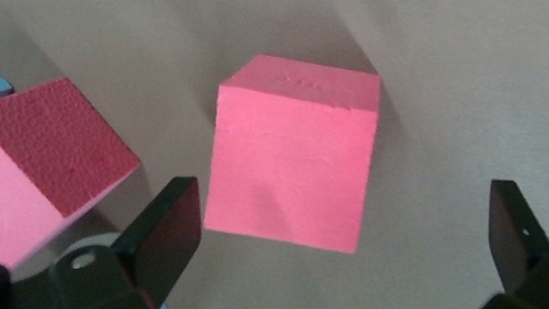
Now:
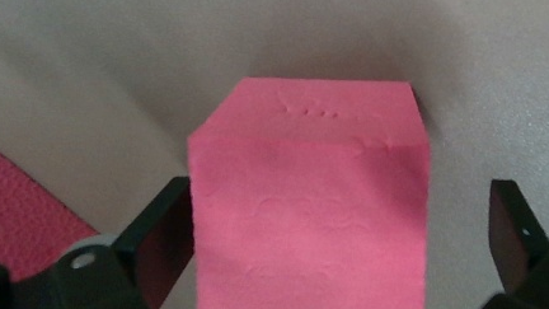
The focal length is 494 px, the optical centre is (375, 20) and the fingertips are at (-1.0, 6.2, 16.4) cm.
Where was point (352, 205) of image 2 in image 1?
[320, 146]
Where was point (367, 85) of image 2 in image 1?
[348, 73]
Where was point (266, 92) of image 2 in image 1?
[274, 65]
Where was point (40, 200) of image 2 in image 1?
[97, 121]
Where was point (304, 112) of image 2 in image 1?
[298, 82]
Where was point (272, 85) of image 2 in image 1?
[279, 62]
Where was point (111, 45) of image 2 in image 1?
[165, 16]
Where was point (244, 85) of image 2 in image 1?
[259, 59]
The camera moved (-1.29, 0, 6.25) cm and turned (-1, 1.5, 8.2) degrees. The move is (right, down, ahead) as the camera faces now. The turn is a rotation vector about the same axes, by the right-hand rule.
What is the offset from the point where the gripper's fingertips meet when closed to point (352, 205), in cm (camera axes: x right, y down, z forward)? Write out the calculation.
Match in image 1: (320, 146)
Lens distortion: small
Without the rotation = (320, 146) rotated by (1, -1.5, -8.2) degrees = (325, 145)
Disparity in y = 145 - 205 = -60 px
Pixels from centre = 145 - 20 = 125 px
Depth = (focal length * move down - pixels from centre * move ahead) / disparity = (494 * 0 - 125 * 6.25) / (-60) = (0 - 781.25) / (-60) = -781.25 / (-60) = 13.0 cm
Right of the camera = (x - centre x) * depth / focal length = (352 - 375) * 13.0 / 494 = -0.6 cm
Down from the camera = (y - centre y) * depth / focal length = (205 - 20) * 13.0 / 494 = 4.9 cm
Offset = (right, down, depth) - fingertips = (-0.6, 4.9, 13.0) - (-1.0, 6.2, 16.4) = (0.4, -1.3, -3.4) cm
Between the fingers? maybe
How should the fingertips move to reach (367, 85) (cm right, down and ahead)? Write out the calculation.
Match in image 1: (348, 73)
Lens distortion: small
Without the rotation = (348, 73) rotated by (1, -1.5, -8.2) degrees = (342, 69)
Disparity in x = 342 - 367 = -25 px
Pixels from centre = 342 - 375 = -33 px
Depth = (focal length * move right - pixels from centre * move ahead) / disparity = (494 * (-1.29) - (-33) * 6.25) / (-25) = (-637.26 - (-206.25)) / (-25) = -431.01 / (-25) = 17.2 cm
Right of the camera = (x - centre x) * depth / focal length = (367 - 375) * 17.2 / 494 = -0.3 cm
Down from the camera = (y - centre y) * depth / focal length = (85 - 20) * 17.2 / 494 = 2.3 cm
Offset = (right, down, depth) - fingertips = (-0.3, 2.3, 17.2) - (-1.0, 6.2, 16.4) = (0.7, -3.9, 0.8) cm
Between the fingers? no
